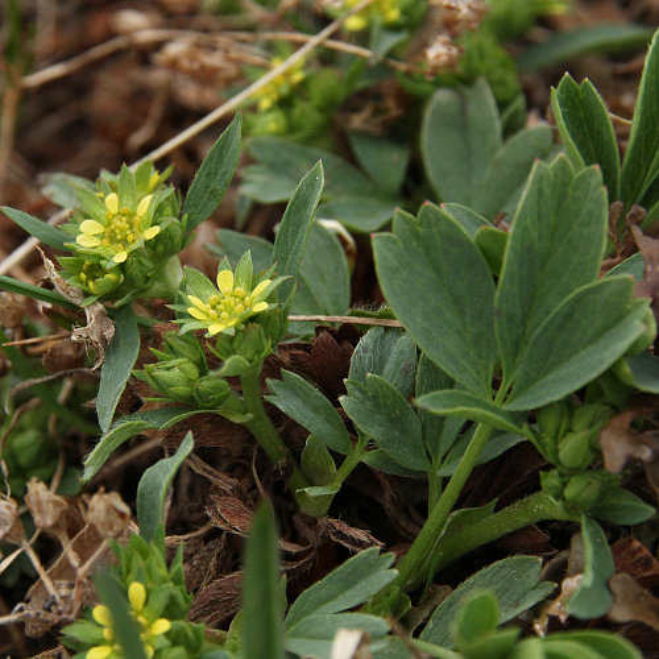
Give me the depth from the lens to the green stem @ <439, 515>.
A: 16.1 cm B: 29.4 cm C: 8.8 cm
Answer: C: 8.8 cm
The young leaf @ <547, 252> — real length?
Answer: 1.5 cm.
